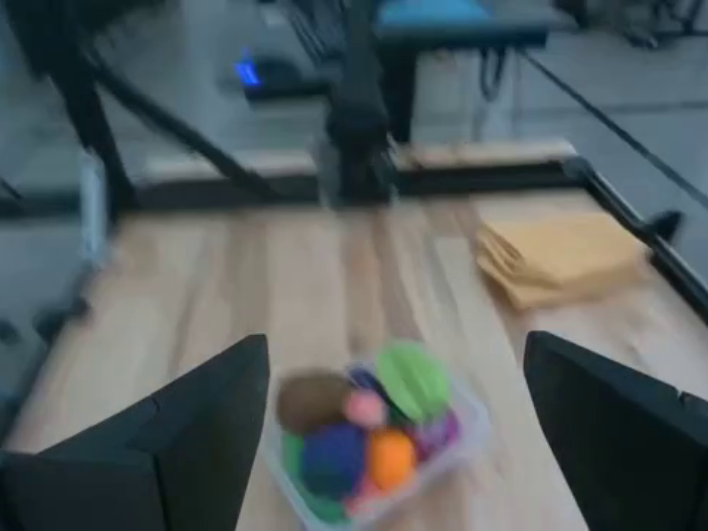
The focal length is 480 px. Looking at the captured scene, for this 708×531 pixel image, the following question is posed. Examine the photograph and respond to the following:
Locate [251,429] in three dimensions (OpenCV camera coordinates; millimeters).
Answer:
(-20, 32, 92)

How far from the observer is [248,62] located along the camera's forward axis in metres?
1.020

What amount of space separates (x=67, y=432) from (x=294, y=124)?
2.558m

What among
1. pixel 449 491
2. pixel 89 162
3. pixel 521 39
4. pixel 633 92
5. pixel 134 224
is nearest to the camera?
pixel 449 491

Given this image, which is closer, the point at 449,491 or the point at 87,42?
the point at 449,491

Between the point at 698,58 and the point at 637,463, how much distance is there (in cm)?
543.7

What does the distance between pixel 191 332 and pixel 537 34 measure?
100.2 cm

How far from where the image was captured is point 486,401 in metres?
0.466

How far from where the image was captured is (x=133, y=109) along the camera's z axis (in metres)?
0.628

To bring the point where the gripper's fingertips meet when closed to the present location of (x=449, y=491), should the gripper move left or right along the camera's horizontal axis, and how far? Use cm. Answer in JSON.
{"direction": "right", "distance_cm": 6.9}

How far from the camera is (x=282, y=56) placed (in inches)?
40.58

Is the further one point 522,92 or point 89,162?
point 522,92

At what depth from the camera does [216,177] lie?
77.6cm

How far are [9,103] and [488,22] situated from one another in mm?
3138

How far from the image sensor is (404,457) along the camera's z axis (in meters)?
0.370

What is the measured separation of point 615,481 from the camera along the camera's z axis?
2.98 inches

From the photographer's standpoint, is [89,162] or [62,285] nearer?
[62,285]

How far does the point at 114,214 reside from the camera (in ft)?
2.331

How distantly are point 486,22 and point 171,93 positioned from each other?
258.9cm

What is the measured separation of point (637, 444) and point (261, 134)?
281.5 centimetres

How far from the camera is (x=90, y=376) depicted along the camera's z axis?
1.613 feet

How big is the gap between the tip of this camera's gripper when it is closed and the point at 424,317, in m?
0.453

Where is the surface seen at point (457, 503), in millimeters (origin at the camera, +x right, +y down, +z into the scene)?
(85, 196, 390)

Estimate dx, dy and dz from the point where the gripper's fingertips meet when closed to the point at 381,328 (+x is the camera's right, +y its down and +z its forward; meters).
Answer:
(0.021, 0.052, 0.433)

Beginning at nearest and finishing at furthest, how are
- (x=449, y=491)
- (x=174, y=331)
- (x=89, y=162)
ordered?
(x=449, y=491), (x=174, y=331), (x=89, y=162)

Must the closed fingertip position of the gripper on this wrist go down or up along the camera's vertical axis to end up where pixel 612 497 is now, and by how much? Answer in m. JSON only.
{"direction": "down", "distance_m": 0.018}

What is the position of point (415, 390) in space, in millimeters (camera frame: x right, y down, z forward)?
(49, 99, 380)
